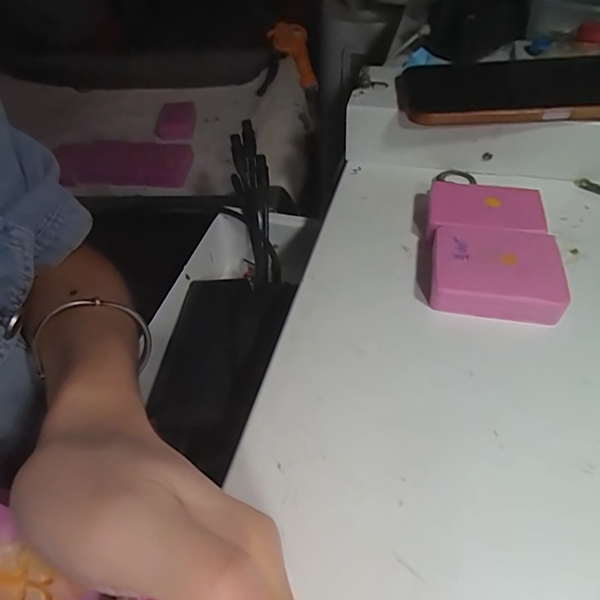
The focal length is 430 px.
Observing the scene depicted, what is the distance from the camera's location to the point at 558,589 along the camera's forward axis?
52.6 centimetres

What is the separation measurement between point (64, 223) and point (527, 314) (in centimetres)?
27.2

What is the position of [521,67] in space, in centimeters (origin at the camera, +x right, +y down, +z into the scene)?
(16.6, -17.4, 32.4)

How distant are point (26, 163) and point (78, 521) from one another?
0.230 metres

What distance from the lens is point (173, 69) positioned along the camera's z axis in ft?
3.174

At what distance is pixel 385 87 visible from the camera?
1.083 ft

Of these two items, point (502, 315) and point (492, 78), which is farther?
point (492, 78)

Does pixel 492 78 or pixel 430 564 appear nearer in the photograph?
pixel 492 78

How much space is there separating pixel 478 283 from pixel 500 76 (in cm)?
20.8

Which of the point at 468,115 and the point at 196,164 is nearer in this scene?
the point at 468,115

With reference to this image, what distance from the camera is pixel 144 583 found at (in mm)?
94

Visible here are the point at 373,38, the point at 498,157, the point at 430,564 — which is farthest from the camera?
the point at 373,38

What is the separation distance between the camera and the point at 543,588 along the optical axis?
21.05 inches

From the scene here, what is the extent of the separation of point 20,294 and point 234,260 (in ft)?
0.678

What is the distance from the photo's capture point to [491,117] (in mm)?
279

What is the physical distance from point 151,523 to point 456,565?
63.5 cm

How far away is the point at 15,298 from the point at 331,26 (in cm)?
75.3

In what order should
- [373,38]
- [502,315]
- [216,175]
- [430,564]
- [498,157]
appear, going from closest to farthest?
[502,315] < [498,157] < [216,175] < [430,564] < [373,38]

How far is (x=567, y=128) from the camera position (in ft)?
0.933

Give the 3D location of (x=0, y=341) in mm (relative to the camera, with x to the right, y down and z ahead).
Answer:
(-148, 20, 214)

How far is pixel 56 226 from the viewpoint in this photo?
25.9 cm

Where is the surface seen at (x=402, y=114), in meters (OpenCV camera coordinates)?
(0.072, -0.130, 0.304)

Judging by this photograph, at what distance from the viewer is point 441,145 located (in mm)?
316
